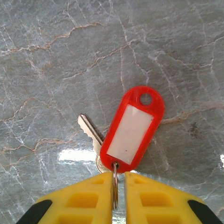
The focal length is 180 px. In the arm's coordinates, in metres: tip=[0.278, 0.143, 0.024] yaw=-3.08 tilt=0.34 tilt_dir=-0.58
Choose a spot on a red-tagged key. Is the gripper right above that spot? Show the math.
Red-tagged key: pixel (132, 128)
Spot straight below the gripper: (122, 174)
Offset right in the picture ~ 0.005 m
Offset up in the picture ~ 0.027 m
Picture right, in the arm's axes = (cos(yaw), sin(yaw)) = (cos(-3.08), sin(-3.08)) = (-0.998, -0.062)
Picture up, in the arm's axes = (-sin(yaw), cos(yaw)) = (0.062, -0.998)
Move = offset right * picture right + offset up * picture up = 0.005 * (-0.998, -0.062) + 0.027 * (0.062, -0.998) = (-0.003, -0.027) m
Goal = tip + move = (0.278, 0.143) + (-0.003, -0.027) = (0.275, 0.116) m
Length of the move = sqrt((-0.003)**2 + (-0.027)**2) = 0.027 m
Lined up (within 0.02 m)? 0.027 >= 0.02, so no
